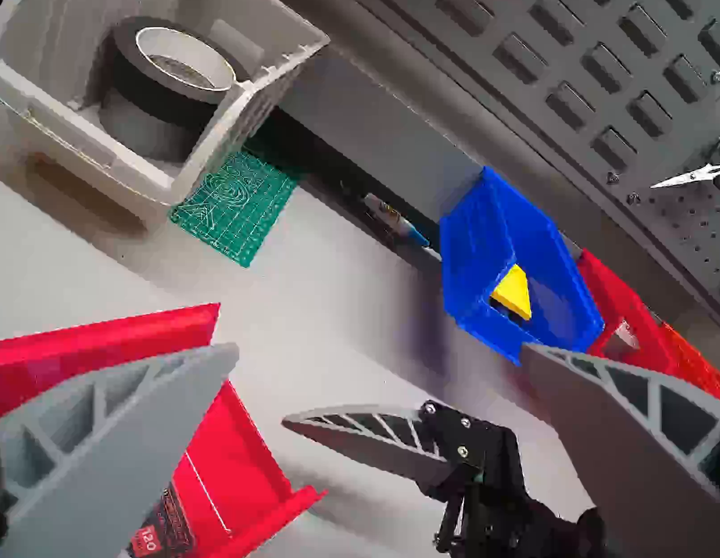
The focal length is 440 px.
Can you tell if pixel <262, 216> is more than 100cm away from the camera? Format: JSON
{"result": false}
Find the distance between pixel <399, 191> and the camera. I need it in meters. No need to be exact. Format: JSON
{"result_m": 0.47}
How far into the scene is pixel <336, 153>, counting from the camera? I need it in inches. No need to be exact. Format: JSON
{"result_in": 18}
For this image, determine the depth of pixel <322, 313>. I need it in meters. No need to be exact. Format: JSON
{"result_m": 0.39}
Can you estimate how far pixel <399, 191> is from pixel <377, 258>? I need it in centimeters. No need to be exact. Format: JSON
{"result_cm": 9}
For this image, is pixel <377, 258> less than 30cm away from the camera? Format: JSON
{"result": false}
